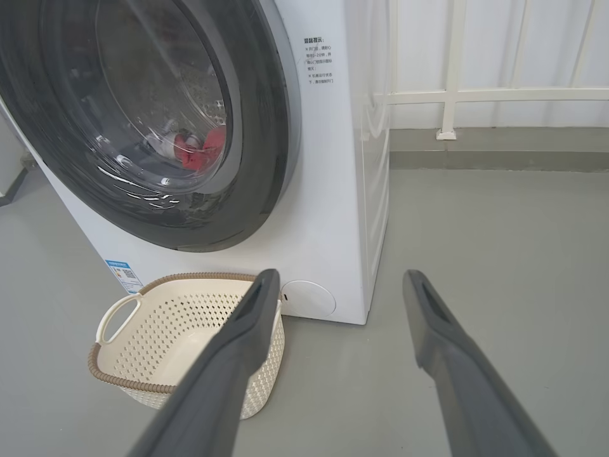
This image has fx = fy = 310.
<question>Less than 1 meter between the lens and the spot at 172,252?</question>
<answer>yes</answer>
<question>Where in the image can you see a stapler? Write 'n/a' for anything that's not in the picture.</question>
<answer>n/a</answer>
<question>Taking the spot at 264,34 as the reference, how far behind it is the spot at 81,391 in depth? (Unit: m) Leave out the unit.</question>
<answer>0.288</answer>
